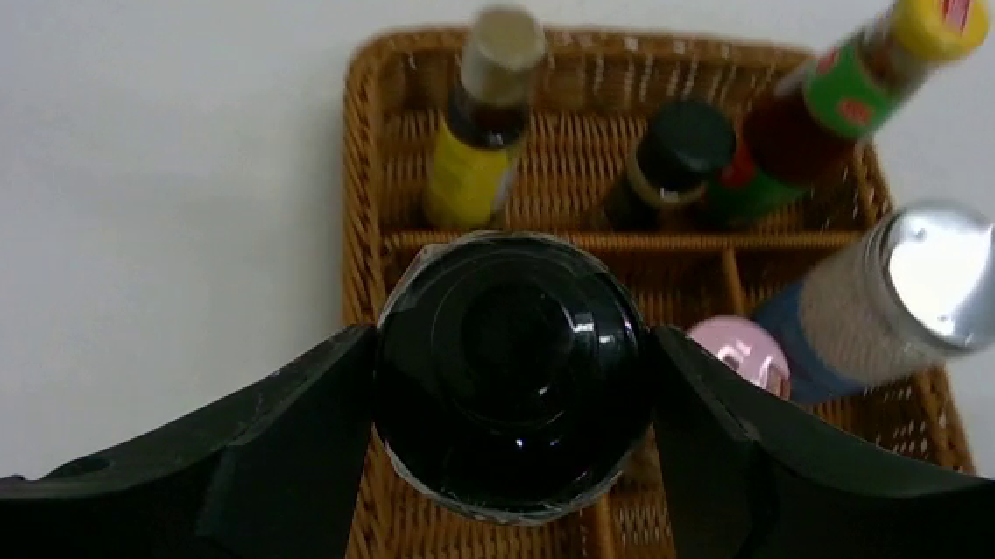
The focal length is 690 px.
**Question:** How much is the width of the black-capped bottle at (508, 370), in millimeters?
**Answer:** 52 mm

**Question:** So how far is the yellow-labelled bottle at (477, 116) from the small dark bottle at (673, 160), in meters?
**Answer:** 0.089 m

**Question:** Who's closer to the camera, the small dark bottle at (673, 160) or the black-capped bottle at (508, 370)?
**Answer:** the black-capped bottle

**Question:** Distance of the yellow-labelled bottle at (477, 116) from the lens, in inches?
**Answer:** 10.8 in

